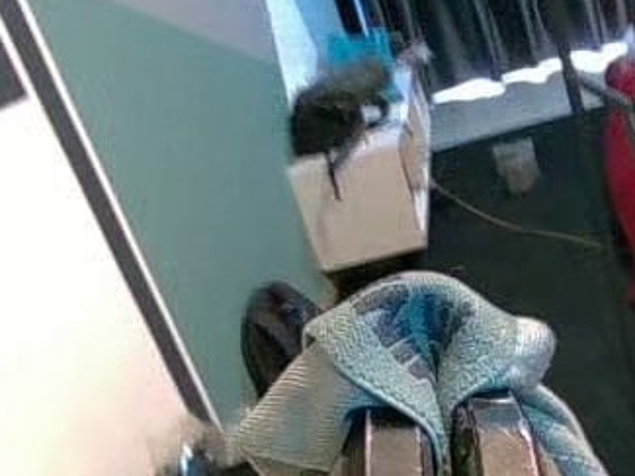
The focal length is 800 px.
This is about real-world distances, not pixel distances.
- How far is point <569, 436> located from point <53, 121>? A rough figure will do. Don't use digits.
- One hundred twenty-three centimetres.
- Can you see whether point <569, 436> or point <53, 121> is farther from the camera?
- Point <53, 121>.
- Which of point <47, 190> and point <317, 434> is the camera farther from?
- Point <47, 190>.
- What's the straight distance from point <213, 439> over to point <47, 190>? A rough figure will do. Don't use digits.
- Forty-four centimetres.
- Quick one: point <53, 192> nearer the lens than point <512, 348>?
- No.
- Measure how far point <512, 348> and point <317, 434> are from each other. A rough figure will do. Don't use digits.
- Three centimetres.
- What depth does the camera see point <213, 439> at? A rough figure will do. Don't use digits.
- One hundred four centimetres.
